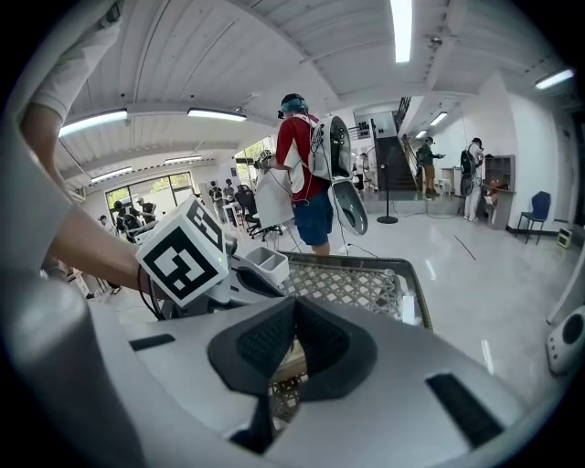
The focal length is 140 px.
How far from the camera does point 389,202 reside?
2716 millimetres

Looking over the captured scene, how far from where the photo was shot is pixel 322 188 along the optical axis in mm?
925

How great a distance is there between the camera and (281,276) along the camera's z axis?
0.396 meters

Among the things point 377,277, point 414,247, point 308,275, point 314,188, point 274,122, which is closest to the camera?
point 377,277

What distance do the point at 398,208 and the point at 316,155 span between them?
2839mm

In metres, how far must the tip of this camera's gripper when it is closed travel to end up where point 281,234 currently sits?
2.678

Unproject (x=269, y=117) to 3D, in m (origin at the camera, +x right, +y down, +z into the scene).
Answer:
(-0.745, -3.038, 3.060)

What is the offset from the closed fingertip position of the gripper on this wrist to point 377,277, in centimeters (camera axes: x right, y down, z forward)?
(24.1, 8.6, 24.9)

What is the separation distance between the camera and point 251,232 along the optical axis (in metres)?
3.060

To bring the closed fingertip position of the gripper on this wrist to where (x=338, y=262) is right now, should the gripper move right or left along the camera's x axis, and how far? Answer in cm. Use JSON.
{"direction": "right", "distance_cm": 15.1}

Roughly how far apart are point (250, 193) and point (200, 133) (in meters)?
2.430

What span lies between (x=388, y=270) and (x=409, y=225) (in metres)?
2.419

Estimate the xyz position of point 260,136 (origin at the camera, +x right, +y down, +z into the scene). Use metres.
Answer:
(-1.175, -2.985, 3.821)

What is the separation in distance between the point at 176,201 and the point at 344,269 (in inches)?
265.60

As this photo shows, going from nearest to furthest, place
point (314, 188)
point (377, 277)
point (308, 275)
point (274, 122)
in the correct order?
point (377, 277) → point (308, 275) → point (314, 188) → point (274, 122)

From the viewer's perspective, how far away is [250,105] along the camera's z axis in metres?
2.322

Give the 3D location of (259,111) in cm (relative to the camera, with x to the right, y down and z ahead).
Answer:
(-92.1, -288.6, 268.2)

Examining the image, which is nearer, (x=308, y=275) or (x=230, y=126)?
(x=308, y=275)

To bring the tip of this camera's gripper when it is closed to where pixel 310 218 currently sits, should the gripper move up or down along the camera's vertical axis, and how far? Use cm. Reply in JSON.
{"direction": "up", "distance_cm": 13.2}

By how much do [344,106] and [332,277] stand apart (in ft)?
12.646

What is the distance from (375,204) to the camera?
9.784 ft

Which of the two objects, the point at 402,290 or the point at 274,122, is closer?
the point at 402,290

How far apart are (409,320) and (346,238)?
195.7 cm

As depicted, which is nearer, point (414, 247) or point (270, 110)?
point (414, 247)

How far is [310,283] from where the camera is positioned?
396 mm

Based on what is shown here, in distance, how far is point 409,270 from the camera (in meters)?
0.337

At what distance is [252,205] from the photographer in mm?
2834
